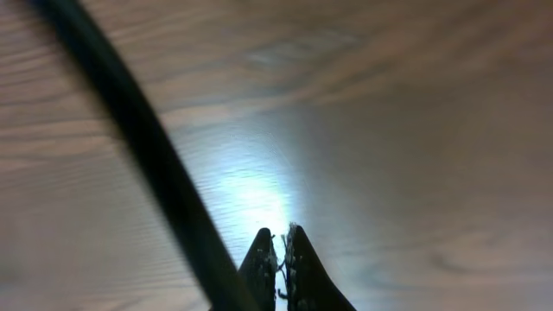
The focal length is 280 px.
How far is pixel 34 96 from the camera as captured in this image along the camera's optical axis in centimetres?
22.8

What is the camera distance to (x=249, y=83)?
223 millimetres

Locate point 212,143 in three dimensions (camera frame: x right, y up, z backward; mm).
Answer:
(-53, 9, -243)

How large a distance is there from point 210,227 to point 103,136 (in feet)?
0.419

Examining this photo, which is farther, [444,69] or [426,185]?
[426,185]

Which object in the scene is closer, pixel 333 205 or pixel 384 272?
pixel 333 205

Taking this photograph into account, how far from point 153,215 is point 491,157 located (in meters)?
0.316

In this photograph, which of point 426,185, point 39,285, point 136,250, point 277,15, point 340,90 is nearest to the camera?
point 277,15

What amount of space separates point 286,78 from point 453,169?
171 mm

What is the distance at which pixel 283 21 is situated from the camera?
20.5 centimetres

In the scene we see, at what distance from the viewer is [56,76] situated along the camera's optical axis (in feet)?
0.728

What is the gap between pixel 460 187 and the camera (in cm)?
25.7

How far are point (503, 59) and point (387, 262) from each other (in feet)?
0.690

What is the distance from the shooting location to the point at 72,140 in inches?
9.57

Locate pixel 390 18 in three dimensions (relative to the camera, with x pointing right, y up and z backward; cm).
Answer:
(8.5, 9.9, -20.3)

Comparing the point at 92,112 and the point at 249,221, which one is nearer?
the point at 92,112

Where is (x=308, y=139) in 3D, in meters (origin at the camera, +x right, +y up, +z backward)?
(0.029, 0.013, -0.240)

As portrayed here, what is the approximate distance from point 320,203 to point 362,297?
136 millimetres

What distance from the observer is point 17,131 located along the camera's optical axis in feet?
0.789

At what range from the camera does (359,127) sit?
236 mm

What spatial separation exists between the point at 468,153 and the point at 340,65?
14.0 centimetres

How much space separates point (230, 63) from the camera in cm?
21.7

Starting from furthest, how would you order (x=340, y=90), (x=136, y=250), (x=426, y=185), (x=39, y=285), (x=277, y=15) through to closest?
(x=39, y=285), (x=136, y=250), (x=426, y=185), (x=340, y=90), (x=277, y=15)
